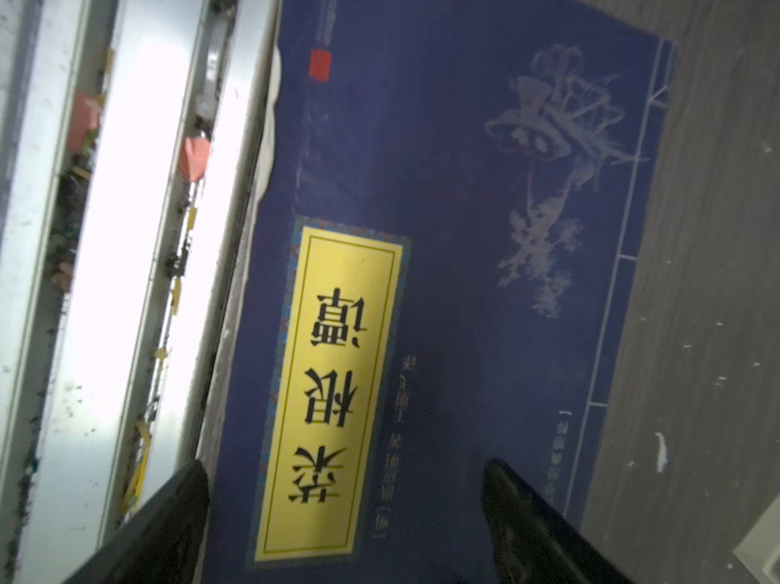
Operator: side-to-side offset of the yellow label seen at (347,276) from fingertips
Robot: Left: 2 mm
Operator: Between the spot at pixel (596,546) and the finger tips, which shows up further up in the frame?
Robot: The finger tips
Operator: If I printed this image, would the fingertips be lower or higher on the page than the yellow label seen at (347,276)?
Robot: Lower
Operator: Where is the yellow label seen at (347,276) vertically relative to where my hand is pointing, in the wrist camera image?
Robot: Up: 42 mm
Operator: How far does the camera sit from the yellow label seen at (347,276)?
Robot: About 105 mm
